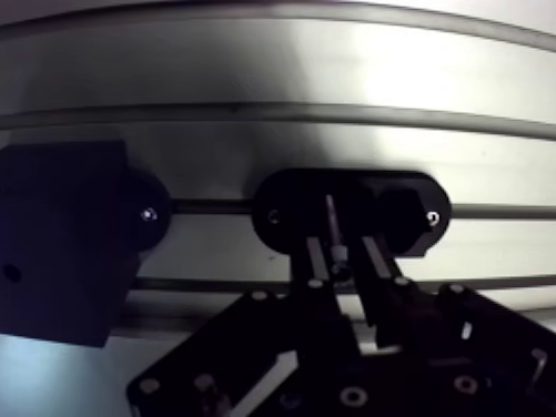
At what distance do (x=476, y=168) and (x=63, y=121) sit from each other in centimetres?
22.0

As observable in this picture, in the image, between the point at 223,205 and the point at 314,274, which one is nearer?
the point at 314,274

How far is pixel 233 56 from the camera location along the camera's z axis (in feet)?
0.611

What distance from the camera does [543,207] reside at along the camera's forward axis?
0.750 feet

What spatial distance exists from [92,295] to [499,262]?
225mm

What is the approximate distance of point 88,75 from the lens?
7.37 inches

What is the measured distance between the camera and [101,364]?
0.253 m

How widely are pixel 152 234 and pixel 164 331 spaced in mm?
68

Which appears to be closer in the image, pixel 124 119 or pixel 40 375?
pixel 124 119

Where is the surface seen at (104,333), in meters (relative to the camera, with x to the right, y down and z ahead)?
(-0.076, 0.055, 0.172)

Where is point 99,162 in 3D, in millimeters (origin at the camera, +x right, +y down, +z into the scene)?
(-78, -20, 174)

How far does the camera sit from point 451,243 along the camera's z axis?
0.229 meters

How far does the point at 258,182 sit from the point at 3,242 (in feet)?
0.406

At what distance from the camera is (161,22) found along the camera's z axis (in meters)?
0.179

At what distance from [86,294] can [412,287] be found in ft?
0.409

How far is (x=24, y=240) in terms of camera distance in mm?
147

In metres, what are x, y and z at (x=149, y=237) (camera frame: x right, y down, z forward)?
(-0.066, 0.015, 0.213)

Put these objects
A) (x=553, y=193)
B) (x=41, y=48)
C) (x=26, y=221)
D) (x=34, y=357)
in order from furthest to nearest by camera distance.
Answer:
(x=34, y=357)
(x=553, y=193)
(x=41, y=48)
(x=26, y=221)

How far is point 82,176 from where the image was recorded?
0.518 ft

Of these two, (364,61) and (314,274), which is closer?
(314,274)

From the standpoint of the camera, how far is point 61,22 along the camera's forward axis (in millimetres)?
180

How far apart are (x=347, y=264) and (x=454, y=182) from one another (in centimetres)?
8.5

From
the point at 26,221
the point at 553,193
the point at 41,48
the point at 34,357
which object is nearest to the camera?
the point at 26,221
